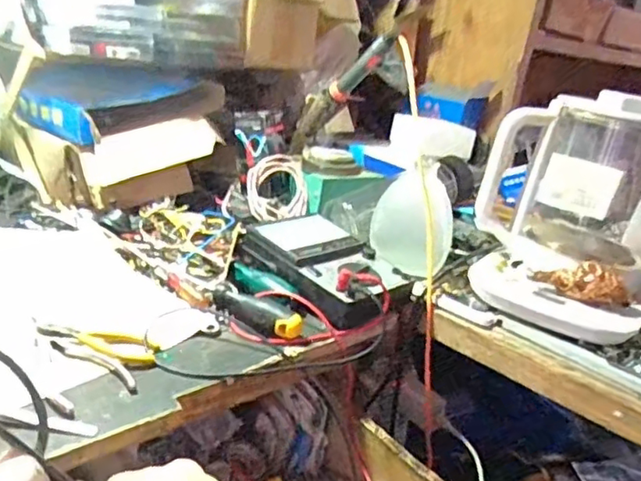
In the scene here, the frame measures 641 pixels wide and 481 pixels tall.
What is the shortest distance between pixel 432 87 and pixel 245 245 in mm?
736

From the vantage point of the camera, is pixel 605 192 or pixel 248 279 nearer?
pixel 248 279

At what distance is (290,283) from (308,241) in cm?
9.8

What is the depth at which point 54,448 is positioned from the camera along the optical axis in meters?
0.404

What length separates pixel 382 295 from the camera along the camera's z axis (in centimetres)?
59.9

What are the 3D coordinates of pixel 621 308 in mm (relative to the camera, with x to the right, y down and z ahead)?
(296, 67, 622)

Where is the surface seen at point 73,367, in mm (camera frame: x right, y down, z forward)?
(-199, 102, 484)

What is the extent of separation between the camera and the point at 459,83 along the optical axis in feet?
4.018

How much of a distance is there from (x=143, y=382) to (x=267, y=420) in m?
0.210

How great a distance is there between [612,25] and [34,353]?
1330 millimetres

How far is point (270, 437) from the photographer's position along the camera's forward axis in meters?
0.653

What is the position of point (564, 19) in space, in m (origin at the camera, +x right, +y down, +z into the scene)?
(0.486, -0.442, 1.255)

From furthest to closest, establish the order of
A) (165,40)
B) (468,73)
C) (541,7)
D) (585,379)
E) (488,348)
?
(468,73), (541,7), (165,40), (488,348), (585,379)

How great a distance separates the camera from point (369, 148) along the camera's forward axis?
1016mm

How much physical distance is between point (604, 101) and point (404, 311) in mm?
295

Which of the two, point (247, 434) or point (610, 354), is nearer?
point (610, 354)

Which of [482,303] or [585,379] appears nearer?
[585,379]

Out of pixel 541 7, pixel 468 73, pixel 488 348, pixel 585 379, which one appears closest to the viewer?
pixel 585 379

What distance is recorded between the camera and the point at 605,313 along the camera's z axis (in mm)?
602

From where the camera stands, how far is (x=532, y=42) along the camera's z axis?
44.38 inches

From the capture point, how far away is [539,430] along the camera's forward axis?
92.5cm

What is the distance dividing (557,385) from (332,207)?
12.86 inches

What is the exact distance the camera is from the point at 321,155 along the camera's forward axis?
81.4 centimetres
